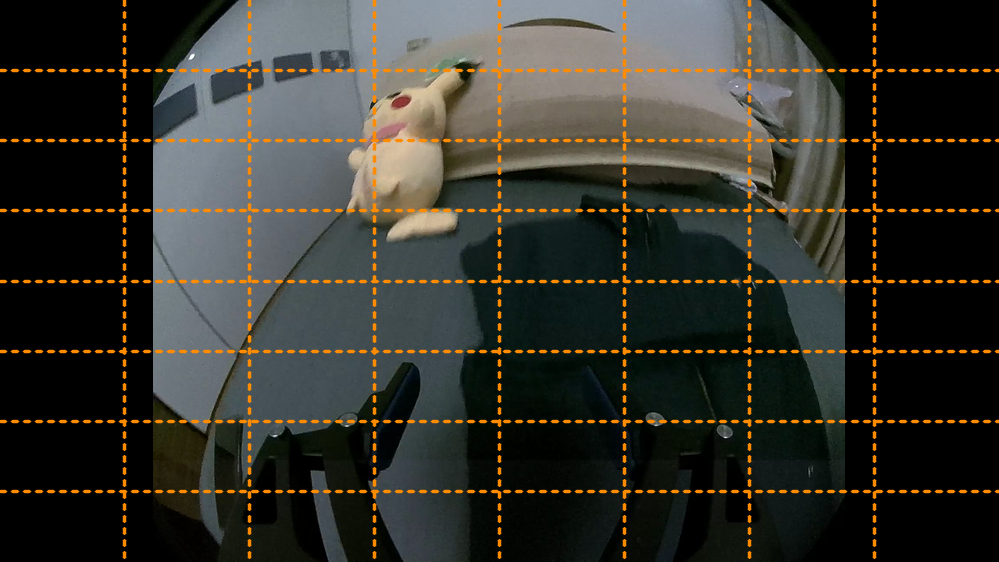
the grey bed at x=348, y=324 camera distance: 29.3 cm
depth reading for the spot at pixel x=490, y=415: 21.0 cm
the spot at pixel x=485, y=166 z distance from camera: 56.3 cm
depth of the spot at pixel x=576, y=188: 54.8 cm
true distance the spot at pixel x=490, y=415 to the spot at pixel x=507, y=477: 5.7 cm
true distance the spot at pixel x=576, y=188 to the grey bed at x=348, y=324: 52.4 cm
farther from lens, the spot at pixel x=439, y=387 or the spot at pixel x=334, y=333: the spot at pixel x=334, y=333
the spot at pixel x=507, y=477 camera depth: 17.2 cm
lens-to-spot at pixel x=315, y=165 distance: 83.4 cm
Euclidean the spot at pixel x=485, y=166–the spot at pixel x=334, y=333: 47.9 cm
